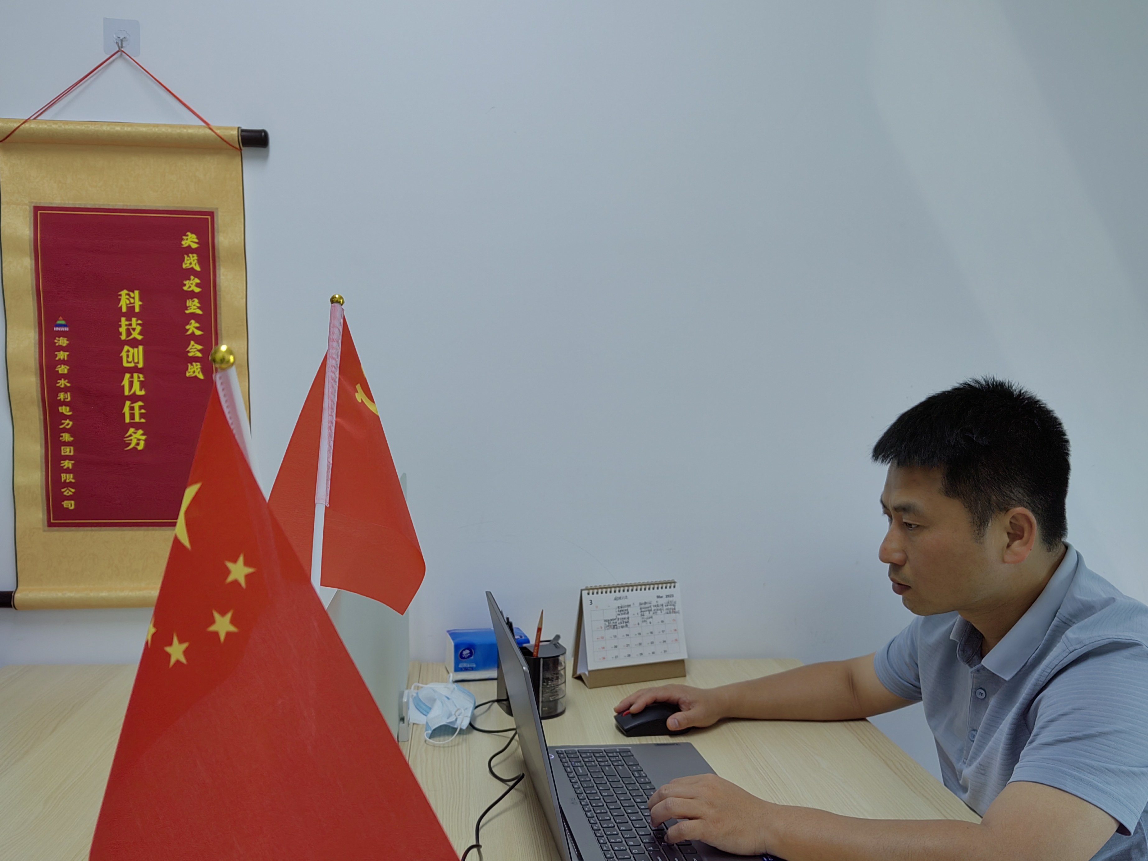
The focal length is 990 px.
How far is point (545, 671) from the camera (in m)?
1.556
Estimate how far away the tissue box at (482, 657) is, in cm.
178.8
